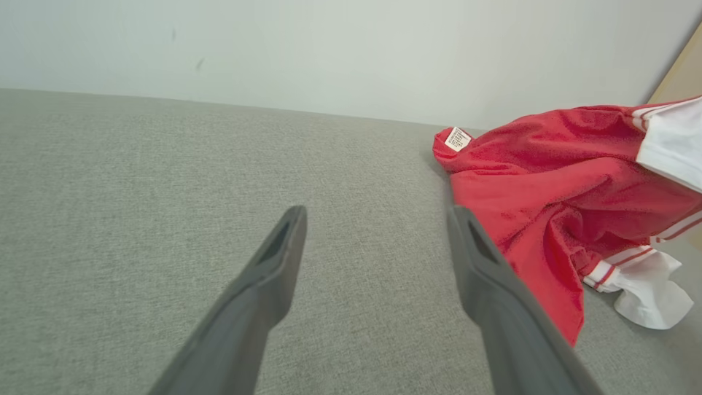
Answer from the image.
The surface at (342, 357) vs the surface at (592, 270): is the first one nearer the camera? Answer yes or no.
Yes
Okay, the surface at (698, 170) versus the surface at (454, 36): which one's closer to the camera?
The surface at (698, 170)
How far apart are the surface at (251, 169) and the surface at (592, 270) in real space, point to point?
30.6 cm
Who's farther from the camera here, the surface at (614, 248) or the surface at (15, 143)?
The surface at (614, 248)
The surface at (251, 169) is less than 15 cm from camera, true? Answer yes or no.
No
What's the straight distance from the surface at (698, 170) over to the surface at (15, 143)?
49.3 cm
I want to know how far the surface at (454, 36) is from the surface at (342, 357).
60.7 cm
